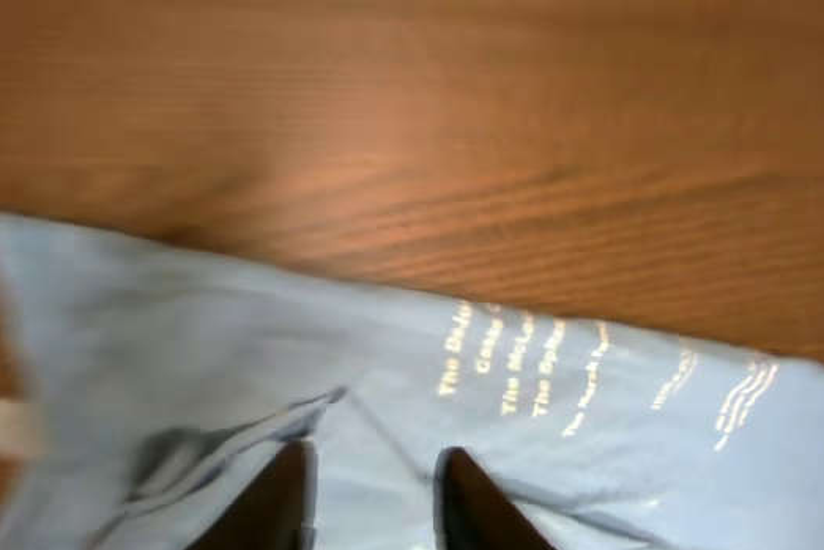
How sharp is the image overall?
The image is rather blurry, with soft edges and indistinct detail.

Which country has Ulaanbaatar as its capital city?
Ulaanbaatar is the capital city of Mongolia.

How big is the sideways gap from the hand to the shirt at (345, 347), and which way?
To be in line with the shirt at (345, 347), the fingertips should slide 2 cm to the left.

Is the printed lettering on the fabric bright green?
No, the lettering is not green; it is a pale whitish or cream colour.

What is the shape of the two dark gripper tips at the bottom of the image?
Each gripper tip is angular and tapers toward a blunt, narrow end.

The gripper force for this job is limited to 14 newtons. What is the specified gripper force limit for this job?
14 newtons

